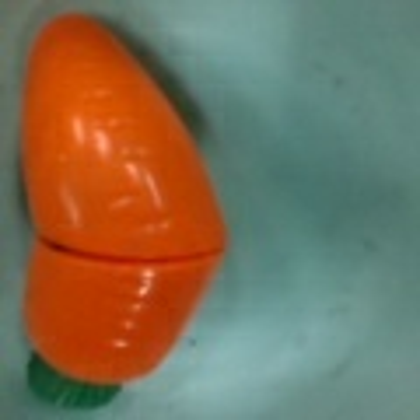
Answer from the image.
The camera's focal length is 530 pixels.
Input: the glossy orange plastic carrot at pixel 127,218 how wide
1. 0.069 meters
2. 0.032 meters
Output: 2. 0.032 meters
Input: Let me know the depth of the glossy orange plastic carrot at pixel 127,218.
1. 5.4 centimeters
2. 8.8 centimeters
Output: 2. 8.8 centimeters
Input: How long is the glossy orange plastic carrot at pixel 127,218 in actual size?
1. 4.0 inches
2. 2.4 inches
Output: 2. 2.4 inches
